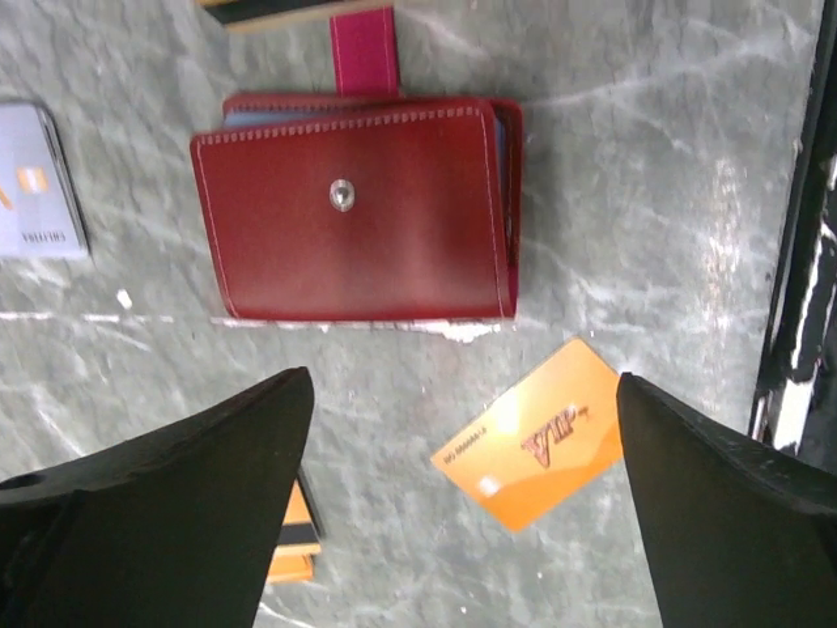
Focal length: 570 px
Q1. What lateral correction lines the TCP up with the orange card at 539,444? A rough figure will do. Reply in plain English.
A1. It comes to 28 mm to the right.

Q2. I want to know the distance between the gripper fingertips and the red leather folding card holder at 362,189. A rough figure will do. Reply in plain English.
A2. The red leather folding card holder is 79 mm away.

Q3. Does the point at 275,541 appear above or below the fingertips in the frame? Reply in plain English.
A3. The point at 275,541 appears below the fingertips in the frame.

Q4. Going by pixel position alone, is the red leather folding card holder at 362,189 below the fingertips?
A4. No.

